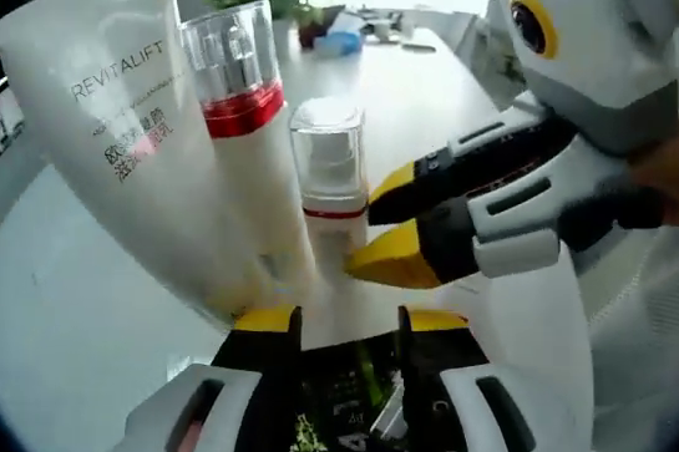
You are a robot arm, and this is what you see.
If the small bottle seen at column 327, row 125 were put where the white tube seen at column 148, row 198 is and the white tube where the small bottle seen at column 327, row 125 is, would the white tube be moving away from the camera?
yes

For a time-of-flight sensor at the lens, would the small bottle seen at column 327, row 125 or the white tube return its echo earlier? Answer the white tube or the small bottle seen at column 327, row 125.
the white tube

If the small bottle seen at column 327, row 125 drifted to the right in the image, would it gain clearance from the white tube?
yes

If a divider were set up midway between the small bottle seen at column 327, row 125 and the white tube, which compartment would the small bottle seen at column 327, row 125 end up in, from the camera's view: left or right?
right

Measuring in pixels up from the bottom edge of the photo, is the small bottle seen at column 327, row 125 at a lesser height than the white tube?
no

